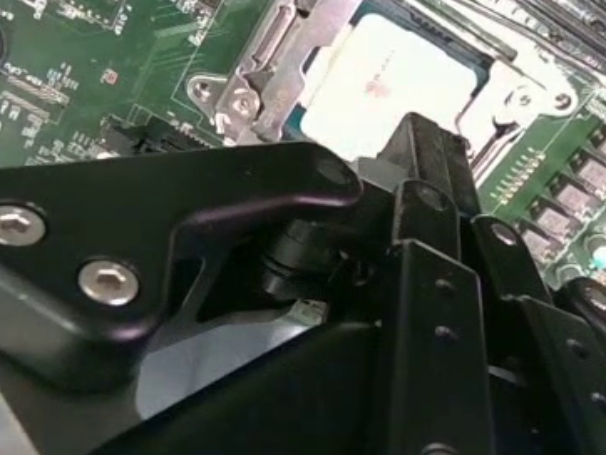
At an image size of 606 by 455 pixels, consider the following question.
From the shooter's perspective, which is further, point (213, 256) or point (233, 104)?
point (233, 104)

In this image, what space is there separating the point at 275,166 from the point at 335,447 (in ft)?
0.16

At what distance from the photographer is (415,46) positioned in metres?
0.18

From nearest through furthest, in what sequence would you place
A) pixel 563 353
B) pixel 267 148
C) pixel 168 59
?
pixel 563 353
pixel 267 148
pixel 168 59

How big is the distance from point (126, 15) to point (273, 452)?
0.16 metres

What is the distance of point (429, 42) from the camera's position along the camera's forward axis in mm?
184

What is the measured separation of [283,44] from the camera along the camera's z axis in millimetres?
189

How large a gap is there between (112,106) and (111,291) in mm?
152

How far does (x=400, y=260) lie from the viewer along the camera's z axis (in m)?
0.09

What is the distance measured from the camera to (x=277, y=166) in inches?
4.18

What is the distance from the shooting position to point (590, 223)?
0.22 meters

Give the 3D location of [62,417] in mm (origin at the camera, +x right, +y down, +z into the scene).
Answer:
(-24, 19, 70)

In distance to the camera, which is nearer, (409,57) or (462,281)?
(462,281)

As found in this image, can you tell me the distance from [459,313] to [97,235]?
0.05 metres

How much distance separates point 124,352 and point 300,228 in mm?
42

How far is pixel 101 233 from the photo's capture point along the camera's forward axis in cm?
7.9

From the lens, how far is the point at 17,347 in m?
0.07

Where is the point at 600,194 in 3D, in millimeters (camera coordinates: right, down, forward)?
(99, -11, 211)

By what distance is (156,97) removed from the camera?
209mm

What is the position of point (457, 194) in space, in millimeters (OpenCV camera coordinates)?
(31, -7, 132)

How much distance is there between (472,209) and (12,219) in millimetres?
85

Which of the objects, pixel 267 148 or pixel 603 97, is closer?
pixel 267 148

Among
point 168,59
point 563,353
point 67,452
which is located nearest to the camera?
point 67,452
